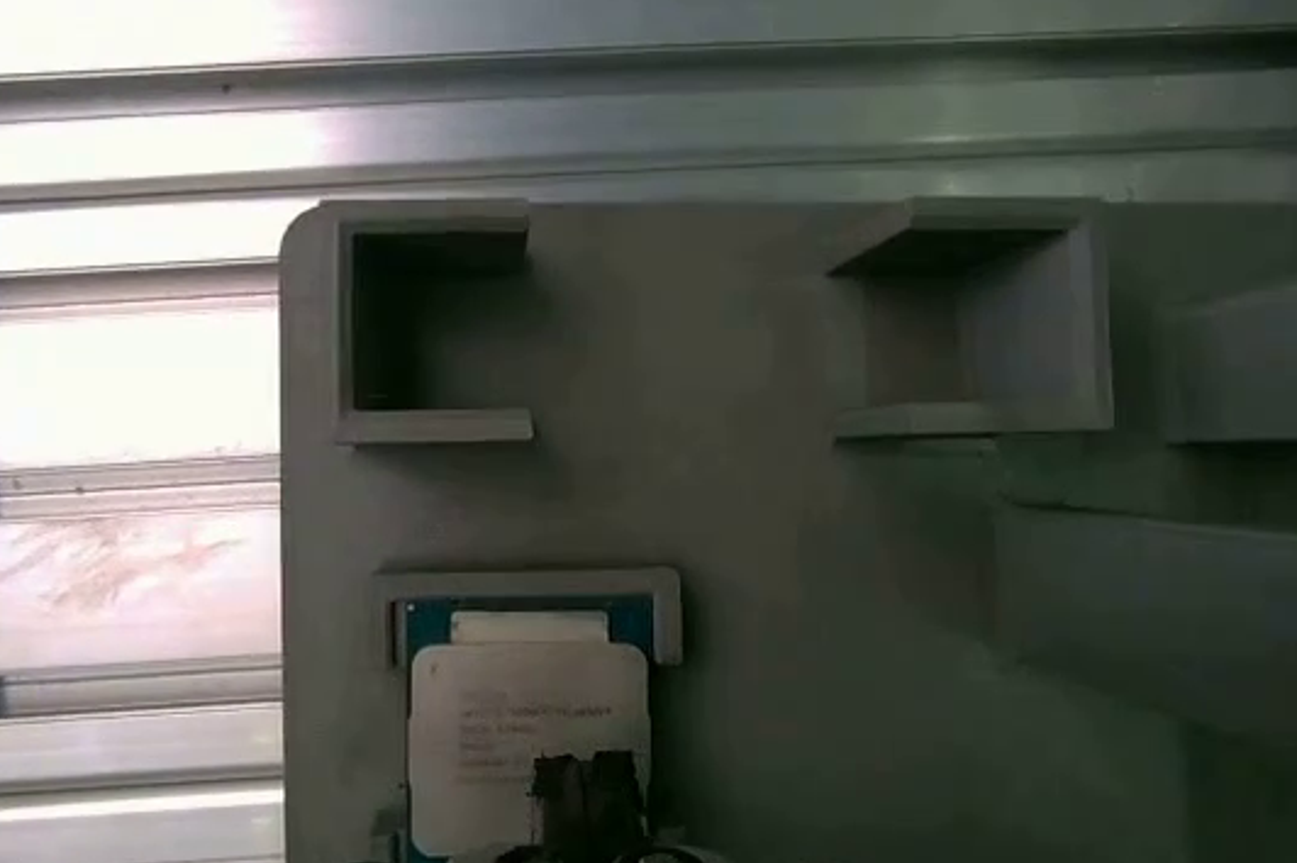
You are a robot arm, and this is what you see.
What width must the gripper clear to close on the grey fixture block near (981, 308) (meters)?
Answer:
Around 0.047m.
